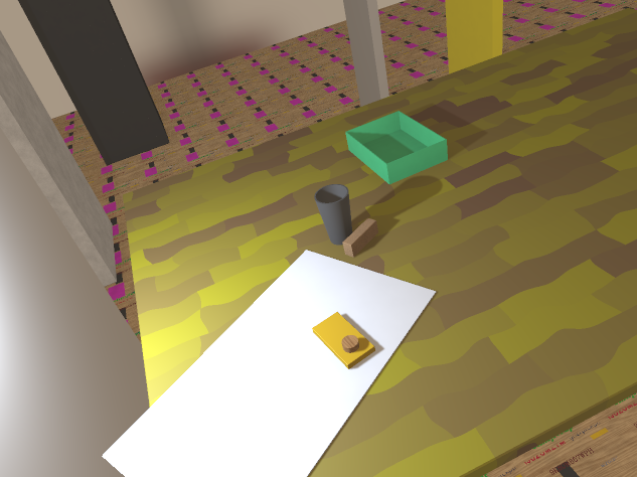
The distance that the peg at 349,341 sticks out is 1.2 centimeters.
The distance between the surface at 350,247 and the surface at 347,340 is 23.4 centimeters.
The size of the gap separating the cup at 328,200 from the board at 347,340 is 19.8 centimeters.
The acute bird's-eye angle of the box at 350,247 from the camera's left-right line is 50°.
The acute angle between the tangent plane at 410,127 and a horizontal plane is 89°.
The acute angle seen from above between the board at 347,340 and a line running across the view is 57°.
